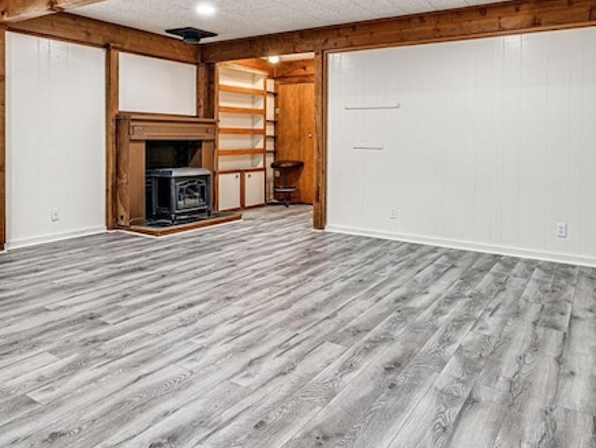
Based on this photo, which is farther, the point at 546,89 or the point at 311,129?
the point at 311,129

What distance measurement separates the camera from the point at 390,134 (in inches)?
231

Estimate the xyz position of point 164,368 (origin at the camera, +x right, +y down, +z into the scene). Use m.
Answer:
(-0.66, 0.71, 2.63)

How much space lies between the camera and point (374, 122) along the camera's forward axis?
6.00 meters

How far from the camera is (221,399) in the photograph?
91.3 inches

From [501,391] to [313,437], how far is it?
0.94m

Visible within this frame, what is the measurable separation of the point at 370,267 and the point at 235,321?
68.9 inches

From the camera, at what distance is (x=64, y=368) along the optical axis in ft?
8.66

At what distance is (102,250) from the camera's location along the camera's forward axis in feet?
17.7

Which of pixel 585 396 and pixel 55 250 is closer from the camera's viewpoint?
pixel 585 396

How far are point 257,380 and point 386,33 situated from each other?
4487 mm

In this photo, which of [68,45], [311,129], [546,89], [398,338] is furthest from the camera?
[311,129]

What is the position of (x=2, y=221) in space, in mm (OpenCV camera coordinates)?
(-2988, -33, 5325)

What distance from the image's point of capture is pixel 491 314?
11.0 ft

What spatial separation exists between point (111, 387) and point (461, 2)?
4.52 metres

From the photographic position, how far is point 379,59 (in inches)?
230

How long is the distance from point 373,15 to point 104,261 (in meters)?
3.80

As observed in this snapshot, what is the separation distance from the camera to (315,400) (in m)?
2.29

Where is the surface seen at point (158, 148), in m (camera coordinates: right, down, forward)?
(-1.97, -1.09, 7.27)

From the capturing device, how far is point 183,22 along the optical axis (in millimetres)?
5995

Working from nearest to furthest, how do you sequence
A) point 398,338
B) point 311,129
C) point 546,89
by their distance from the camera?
1. point 398,338
2. point 546,89
3. point 311,129

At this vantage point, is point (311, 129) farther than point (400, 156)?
Yes

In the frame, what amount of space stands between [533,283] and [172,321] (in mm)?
2839
